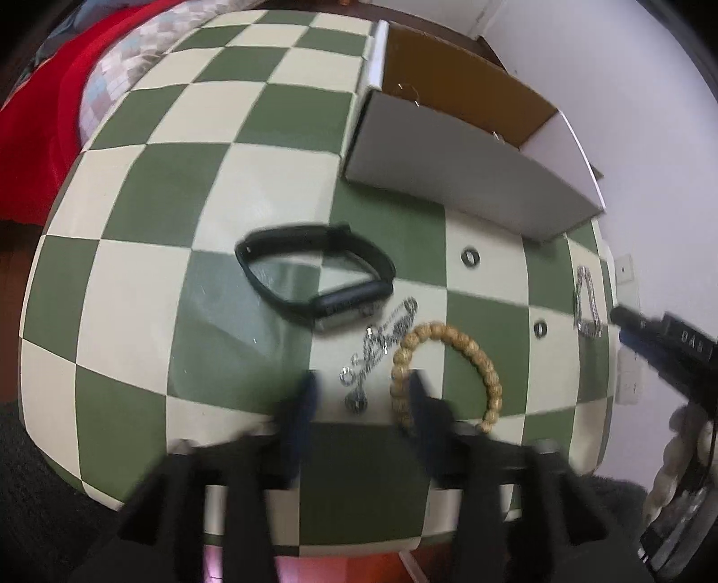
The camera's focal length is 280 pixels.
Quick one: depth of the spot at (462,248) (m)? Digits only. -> 0.174
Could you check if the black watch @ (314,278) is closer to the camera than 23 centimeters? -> Yes.
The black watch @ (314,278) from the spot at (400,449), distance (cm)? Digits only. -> 10.6
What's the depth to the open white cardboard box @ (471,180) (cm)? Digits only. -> 14.6
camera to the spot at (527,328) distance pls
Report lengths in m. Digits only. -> 0.177
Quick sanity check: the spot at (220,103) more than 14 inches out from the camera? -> No.
